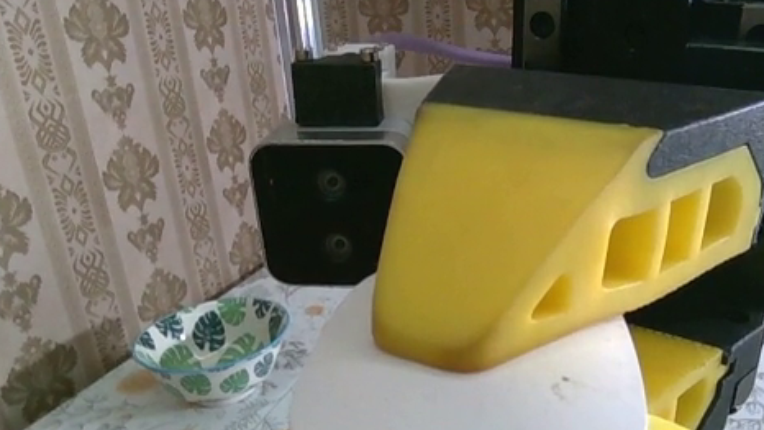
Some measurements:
### If you ran np.flipud on the photo, which side would the wallpaper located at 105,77 appear on, left or right?
left

### If you stood in front of the camera looking at it, would the leaf-patterned bowl located at 212,352 be on your right?
yes

